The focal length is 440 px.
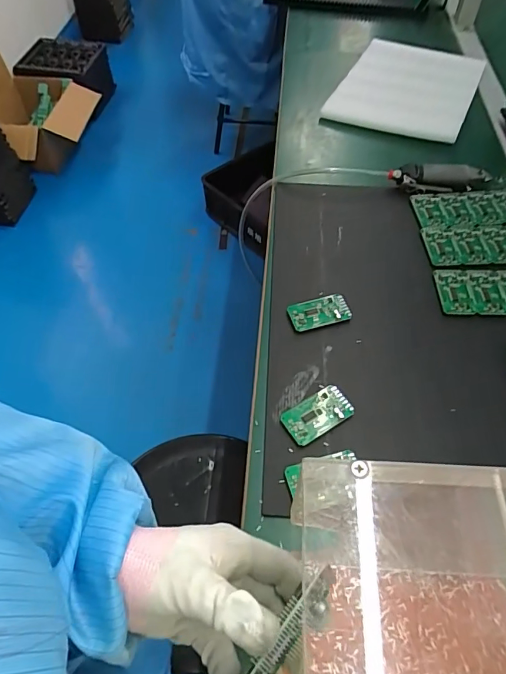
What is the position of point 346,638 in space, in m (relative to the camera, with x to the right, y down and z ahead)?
(0.078, 0.251, 0.370)

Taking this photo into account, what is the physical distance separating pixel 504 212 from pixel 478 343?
0.889 ft

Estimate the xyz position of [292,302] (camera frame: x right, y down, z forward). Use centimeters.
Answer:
(5.2, -4.6, 57.9)

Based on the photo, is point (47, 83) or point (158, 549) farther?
point (47, 83)

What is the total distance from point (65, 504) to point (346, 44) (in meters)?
1.248

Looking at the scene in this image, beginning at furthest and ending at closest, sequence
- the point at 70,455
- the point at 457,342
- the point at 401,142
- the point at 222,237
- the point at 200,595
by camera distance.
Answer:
the point at 222,237 → the point at 401,142 → the point at 457,342 → the point at 70,455 → the point at 200,595

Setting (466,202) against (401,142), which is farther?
(401,142)

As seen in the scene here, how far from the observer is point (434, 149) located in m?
0.810

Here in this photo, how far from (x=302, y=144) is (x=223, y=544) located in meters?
0.816

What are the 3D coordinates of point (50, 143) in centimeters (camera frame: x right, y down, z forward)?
(-84.8, -81.1, 185.8)

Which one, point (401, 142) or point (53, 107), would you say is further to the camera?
point (53, 107)

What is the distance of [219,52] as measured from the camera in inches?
71.15

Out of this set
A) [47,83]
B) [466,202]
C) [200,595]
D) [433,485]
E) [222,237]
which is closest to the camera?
[433,485]

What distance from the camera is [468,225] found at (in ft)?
2.186

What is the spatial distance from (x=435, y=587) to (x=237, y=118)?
2.176 m

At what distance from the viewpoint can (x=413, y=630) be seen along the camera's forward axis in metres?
0.373

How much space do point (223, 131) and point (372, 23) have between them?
117.6 cm

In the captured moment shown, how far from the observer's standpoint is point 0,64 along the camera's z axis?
2.011 metres

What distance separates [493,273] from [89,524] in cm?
58.8

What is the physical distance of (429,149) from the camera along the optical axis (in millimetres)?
811

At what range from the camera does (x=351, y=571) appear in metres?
0.397

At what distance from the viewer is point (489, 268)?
2.017 feet

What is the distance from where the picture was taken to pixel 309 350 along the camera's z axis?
53.7 centimetres
